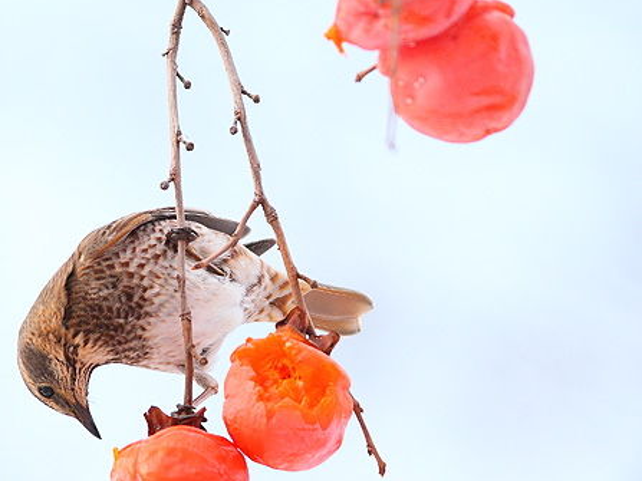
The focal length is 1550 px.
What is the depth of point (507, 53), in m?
0.705
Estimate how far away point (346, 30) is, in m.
0.694
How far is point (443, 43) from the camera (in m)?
0.709
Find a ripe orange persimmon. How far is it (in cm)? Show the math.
Position in the image: (464, 76)
Opposite edges: (399, 117), (524, 36)
Size in the image = √((524 - 399)² + (117 - 36)²) = 149 px
True size ≈ 6.8 cm
Distance = focal length · true size / size in the image = 1550 · 6.8 / 149 = 70.7 cm
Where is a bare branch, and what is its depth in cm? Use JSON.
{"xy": [250, 150], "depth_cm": 77.3}
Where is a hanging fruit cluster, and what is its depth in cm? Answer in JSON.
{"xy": [433, 25], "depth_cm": 68.9}
